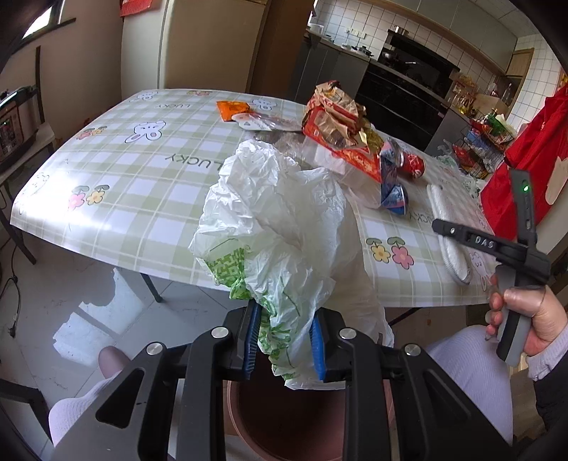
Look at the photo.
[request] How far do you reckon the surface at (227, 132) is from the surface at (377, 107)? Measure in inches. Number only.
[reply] 82.9
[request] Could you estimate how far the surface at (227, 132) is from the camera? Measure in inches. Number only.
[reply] 14.5
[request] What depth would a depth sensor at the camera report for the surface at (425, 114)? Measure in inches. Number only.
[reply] 61.5
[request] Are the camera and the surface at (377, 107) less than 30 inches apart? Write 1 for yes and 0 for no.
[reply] 0
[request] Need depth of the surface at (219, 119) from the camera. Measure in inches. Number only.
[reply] 15.8
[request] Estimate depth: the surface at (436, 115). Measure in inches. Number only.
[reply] 59.1
